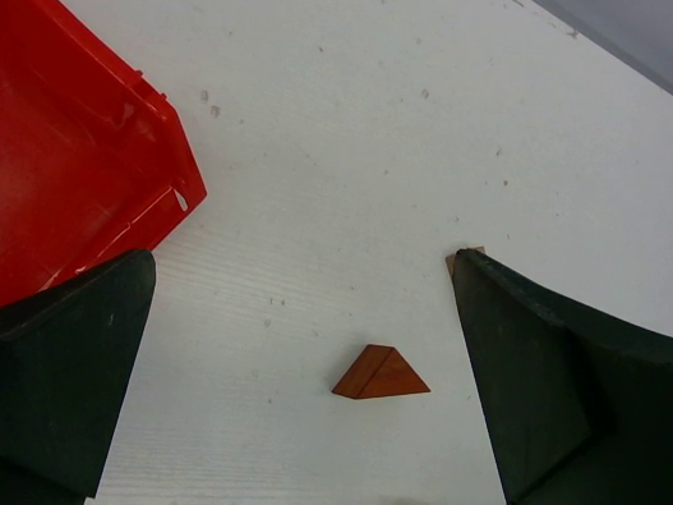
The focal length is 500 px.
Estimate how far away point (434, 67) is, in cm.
42.1
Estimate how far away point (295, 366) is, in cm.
31.1
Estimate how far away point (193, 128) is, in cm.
30.7
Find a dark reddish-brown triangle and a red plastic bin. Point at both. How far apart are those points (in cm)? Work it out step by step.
Dark reddish-brown triangle: pixel (378, 373), depth ≈ 30.7 cm
Red plastic bin: pixel (52, 165), depth ≈ 26.2 cm
Difference in the image plane ≈ 21.7 cm
Depth difference = 30.7 - 26.2 = 4.5 cm
Straight-line distance = √(difference in the image plane² + depth difference²) = √(21.7² + 4.5²) = 22.2 cm
